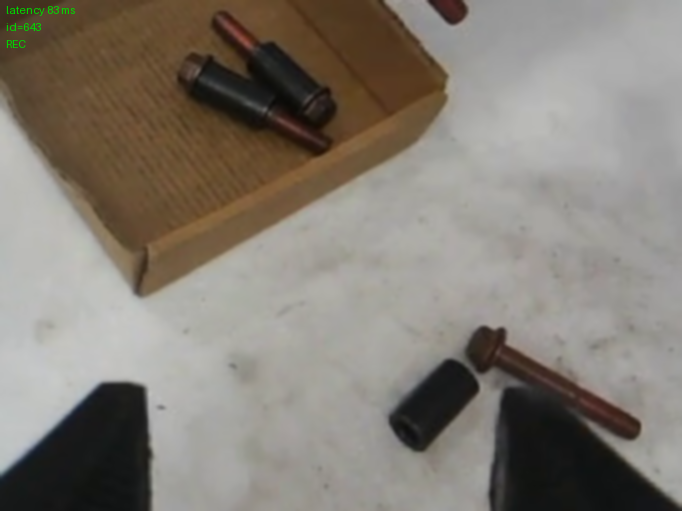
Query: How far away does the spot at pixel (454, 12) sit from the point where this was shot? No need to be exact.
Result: 34 cm
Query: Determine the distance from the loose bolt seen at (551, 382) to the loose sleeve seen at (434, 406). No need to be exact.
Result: 5 cm
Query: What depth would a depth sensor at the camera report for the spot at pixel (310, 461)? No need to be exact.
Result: 34 cm
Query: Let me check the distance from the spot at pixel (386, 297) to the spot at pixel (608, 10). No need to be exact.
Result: 22 cm
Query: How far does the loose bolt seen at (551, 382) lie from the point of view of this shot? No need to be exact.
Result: 37 cm
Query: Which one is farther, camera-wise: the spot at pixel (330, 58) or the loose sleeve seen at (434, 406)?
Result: The spot at pixel (330, 58)
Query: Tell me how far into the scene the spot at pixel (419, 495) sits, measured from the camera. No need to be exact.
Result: 34 cm
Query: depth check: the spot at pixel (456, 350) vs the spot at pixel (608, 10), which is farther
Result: The spot at pixel (608, 10)
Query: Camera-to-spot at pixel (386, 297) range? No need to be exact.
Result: 38 cm
